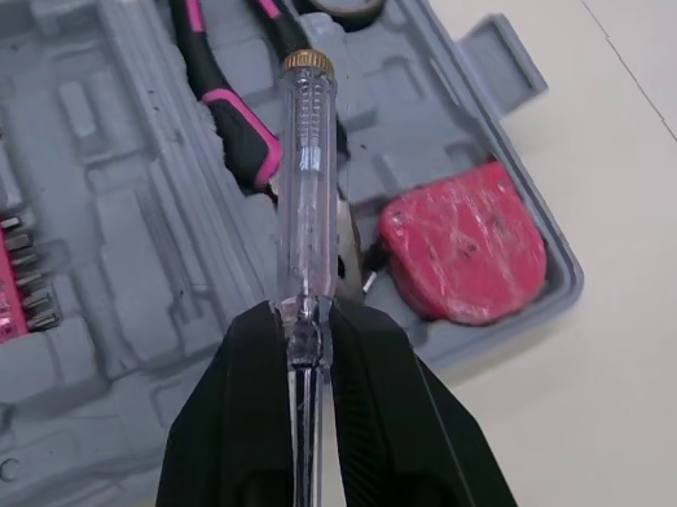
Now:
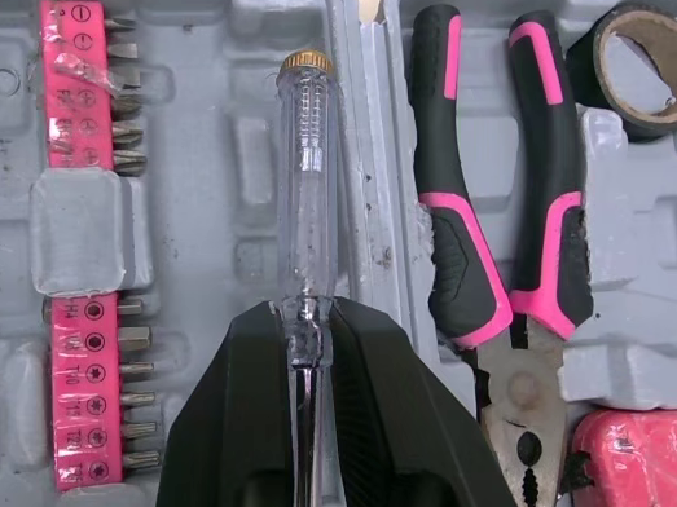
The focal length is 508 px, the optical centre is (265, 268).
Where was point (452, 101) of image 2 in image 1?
[201, 33]
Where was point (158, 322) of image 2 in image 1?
[37, 233]
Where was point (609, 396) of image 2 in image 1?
[383, 192]
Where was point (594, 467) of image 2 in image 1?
[388, 242]
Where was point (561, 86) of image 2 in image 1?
[276, 4]
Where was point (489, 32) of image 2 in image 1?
out of view
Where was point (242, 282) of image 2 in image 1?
[96, 195]
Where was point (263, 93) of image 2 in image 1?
[77, 71]
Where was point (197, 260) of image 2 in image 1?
[57, 187]
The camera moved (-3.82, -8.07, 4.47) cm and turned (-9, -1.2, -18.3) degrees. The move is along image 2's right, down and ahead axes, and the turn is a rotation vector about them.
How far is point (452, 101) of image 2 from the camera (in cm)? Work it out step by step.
Match in image 1: (201, 33)
Lens distortion: small
With the camera's turn undone = (201, 33) rotated by (9, 1.2, 18.3) degrees = (304, -78)
Disparity in y = -78 - 101 = -179 px
Pixels from centre = -78 - 268 = -346 px
Depth = (focal length × move down - pixels from centre × move ahead) / disparity = (508 × (-8.07) - (-346) × 4.47) / (-179) = (-4099.56 - (-1546.62)) / (-179) = -2552.94 / (-179) = 14.3 cm
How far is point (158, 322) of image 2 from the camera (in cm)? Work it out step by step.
Match in image 1: (37, 233)
Lens distortion: small
With the camera's turn undone = (37, 233) rotated by (9, 1.2, 18.3) degrees = (78, 82)
Disparity in y = 82 - 322 = -240 px
Pixels from centre = 82 - 268 = -186 px
Depth = (focal length × move down - pixels from centre × move ahead) / disparity = (508 × (-8.07) - (-186) × 4.47) / (-240) = (-4099.56 - (-831.42)) / (-240) = -3268.14 / (-240) = 13.6 cm
